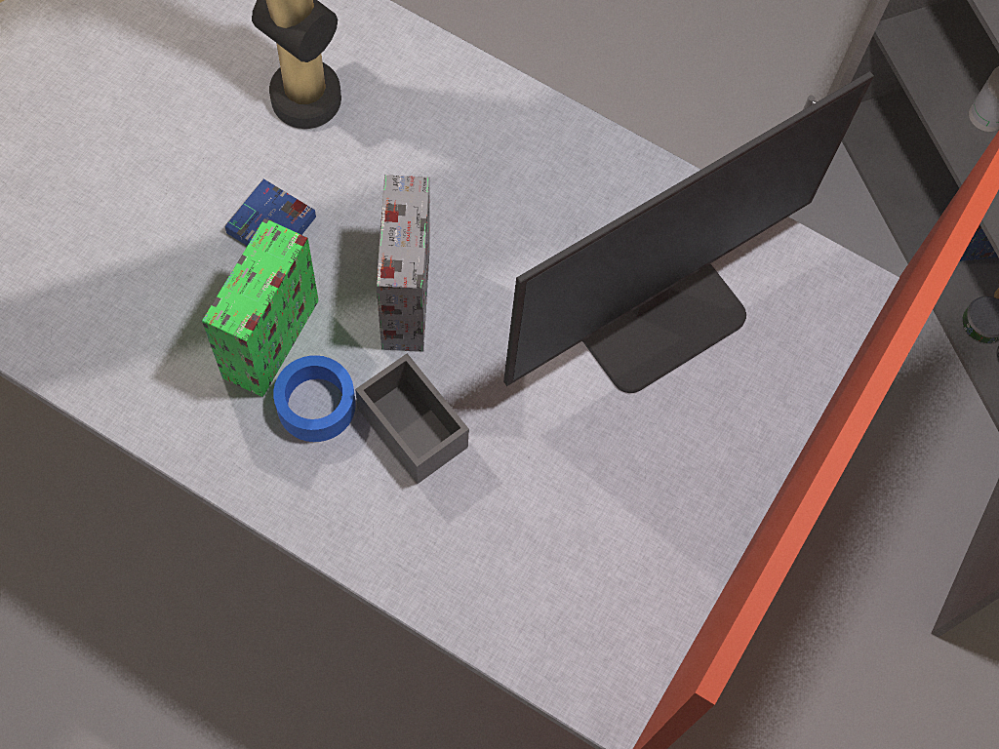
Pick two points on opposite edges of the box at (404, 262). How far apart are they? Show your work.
True span: about 6.2 cm
Edge pixels: (378, 261), (428, 264)
Apparent span = sqrt((428 - 378)^2 + (264 - 261)^2) = 50 px
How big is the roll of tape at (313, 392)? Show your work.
True span: about 11.4 cm
Edge pixels: (304, 357), (325, 440)
Apparent span = sqrt((325 - 304)^2 + (440 - 357)^2) = 86 px
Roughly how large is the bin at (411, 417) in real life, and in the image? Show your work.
True span: about 14.7 cm
Edge pixels: (377, 374), (447, 461)
Apparent span = sqrt((447 - 377)^2 + (461 - 374)^2) = 112 px
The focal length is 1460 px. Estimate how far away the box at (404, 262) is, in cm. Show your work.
Depth = focal length * true span / apparent span = 1460 * 6.2 / 50 = 181.0 cm
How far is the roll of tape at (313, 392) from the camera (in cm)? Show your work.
Depth = focal length * true span / apparent span = 1460 * 11.4 / 86 = 193.5 cm
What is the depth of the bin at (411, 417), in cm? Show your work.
Depth = focal length * true span / apparent span = 1460 * 14.7 / 112 = 191.6 cm
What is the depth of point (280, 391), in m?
1.931
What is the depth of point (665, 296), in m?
2.039
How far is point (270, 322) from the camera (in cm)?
186.2
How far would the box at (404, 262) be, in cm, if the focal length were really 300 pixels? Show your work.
Depth = focal length * true span / apparent span = 300 * 6.2 / 50 = 37.2 cm
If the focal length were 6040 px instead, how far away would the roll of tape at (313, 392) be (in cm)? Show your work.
Depth = focal length * true span / apparent span = 6040 * 11.4 / 86 = 800.7 cm
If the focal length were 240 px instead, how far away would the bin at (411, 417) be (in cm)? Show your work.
Depth = focal length * true span / apparent span = 240 * 14.7 / 112 = 31.5 cm
